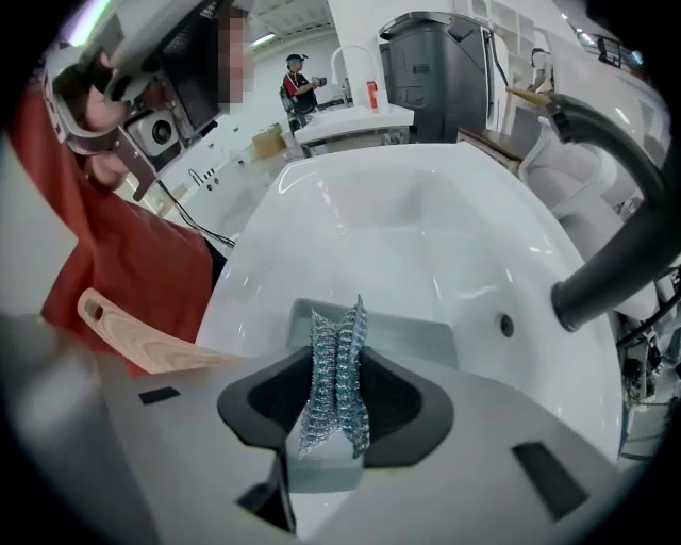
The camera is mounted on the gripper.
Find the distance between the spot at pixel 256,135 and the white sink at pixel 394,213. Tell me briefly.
Best guess: 360.6 centimetres.
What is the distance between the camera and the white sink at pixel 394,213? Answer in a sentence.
It's roughly 26.4 centimetres from the lens.
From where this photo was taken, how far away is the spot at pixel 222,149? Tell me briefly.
About 222.5 centimetres from the camera.
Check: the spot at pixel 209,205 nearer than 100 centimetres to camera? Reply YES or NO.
NO
